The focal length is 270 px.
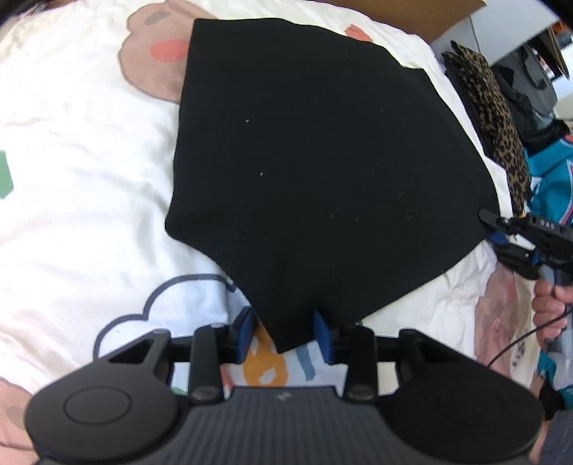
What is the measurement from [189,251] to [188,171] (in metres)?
0.05

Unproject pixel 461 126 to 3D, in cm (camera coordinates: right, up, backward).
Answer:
(25.3, 16.4, -28.3)

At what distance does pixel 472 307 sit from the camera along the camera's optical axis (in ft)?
0.80

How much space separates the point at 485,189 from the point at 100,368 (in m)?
0.39

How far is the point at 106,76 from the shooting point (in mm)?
148

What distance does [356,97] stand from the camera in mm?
208

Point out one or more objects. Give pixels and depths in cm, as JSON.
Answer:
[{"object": "black garment", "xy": [322, 161], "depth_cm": 18.6}]

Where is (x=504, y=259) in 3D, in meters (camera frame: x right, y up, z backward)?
(0.314, -0.025, -0.277)

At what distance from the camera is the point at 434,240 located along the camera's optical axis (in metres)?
0.22

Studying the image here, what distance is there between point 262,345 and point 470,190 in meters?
0.28

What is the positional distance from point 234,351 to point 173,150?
13.6cm

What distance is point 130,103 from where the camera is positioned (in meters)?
0.15

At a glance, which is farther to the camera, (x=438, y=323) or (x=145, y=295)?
(x=438, y=323)

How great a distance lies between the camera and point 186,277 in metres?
0.15

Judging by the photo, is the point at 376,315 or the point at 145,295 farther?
the point at 376,315

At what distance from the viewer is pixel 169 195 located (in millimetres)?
154

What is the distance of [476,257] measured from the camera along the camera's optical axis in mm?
264

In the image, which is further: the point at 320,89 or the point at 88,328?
the point at 320,89
